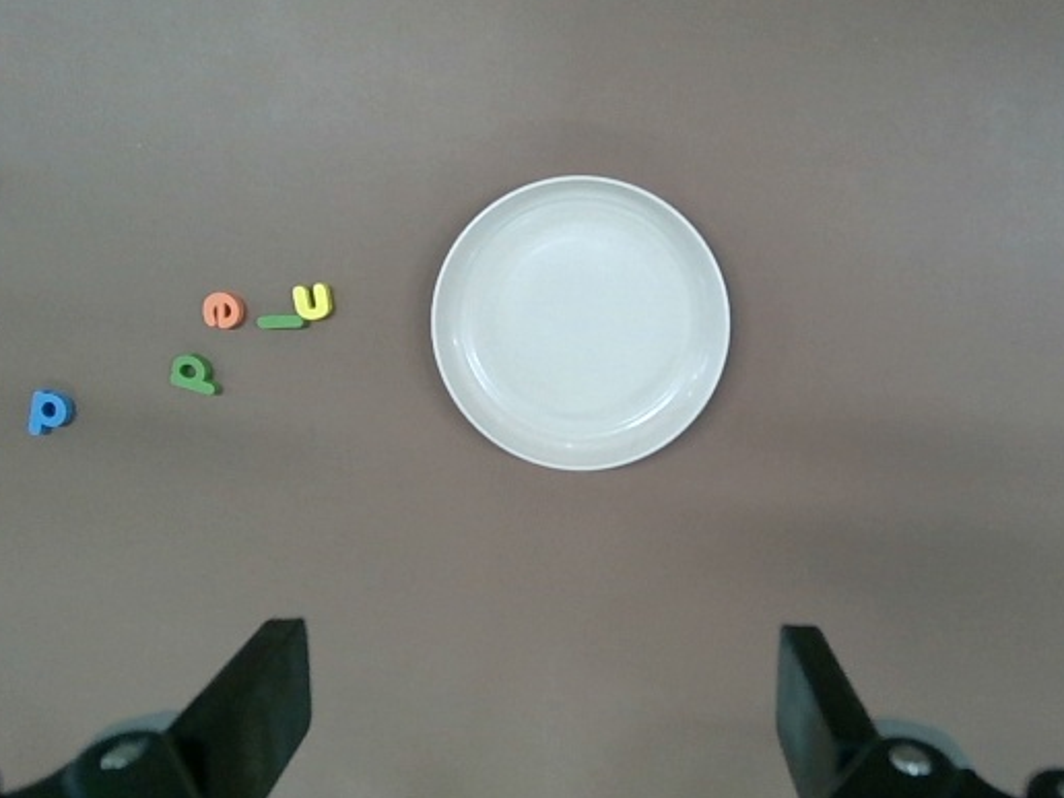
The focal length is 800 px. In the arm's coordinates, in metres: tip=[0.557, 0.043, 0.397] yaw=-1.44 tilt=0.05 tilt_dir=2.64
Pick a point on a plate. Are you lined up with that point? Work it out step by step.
Plate: pixel (582, 312)
Spot straight below the gripper: (597, 350)
Offset right in the image ≈ -0.010 m
Offset up in the image ≈ 0.026 m
Image right, in the arm's axes = (cos(yaw), sin(yaw)) = (cos(-1.44), sin(-1.44)) = (0.130, -0.991)
Image up, in the arm's axes = (-sin(yaw), cos(yaw)) = (0.991, 0.130)
Move = offset right × image right + offset up × image up = -0.010 × (0.130, -0.991) + 0.026 × (0.991, 0.130) = (0.024, 0.013) m
Target = tip + move = (0.557, 0.043) + (0.024, 0.013) = (0.581, 0.056) m
Length of the move = √(0.024² + 0.013²) = 0.027 m
Lined up (within 0.02 m)? 0.027 ≥ 0.02, so no
